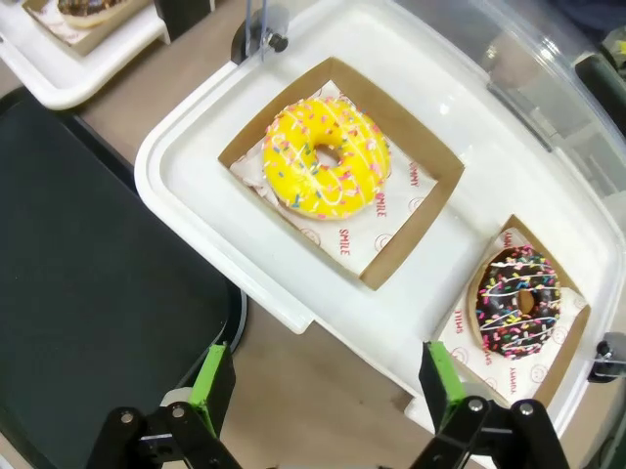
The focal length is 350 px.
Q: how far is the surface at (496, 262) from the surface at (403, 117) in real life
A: Around 13.7 centimetres.
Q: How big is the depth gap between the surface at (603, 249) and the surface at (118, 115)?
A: Around 5.6 centimetres.
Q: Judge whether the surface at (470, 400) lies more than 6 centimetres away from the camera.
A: Yes.
